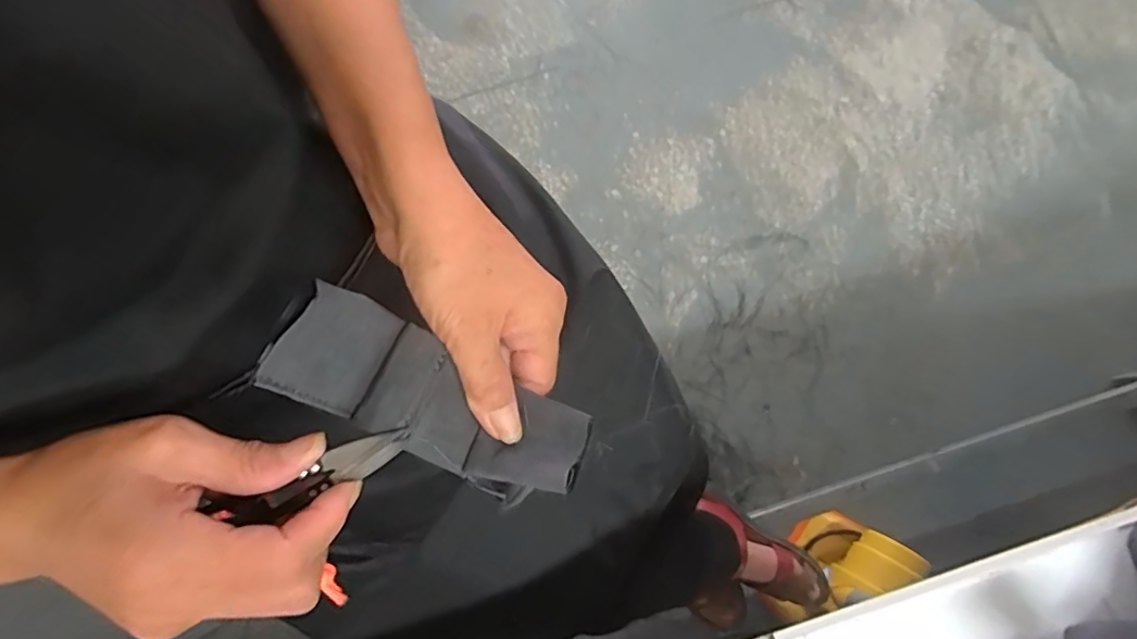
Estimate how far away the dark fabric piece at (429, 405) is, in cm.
24.3
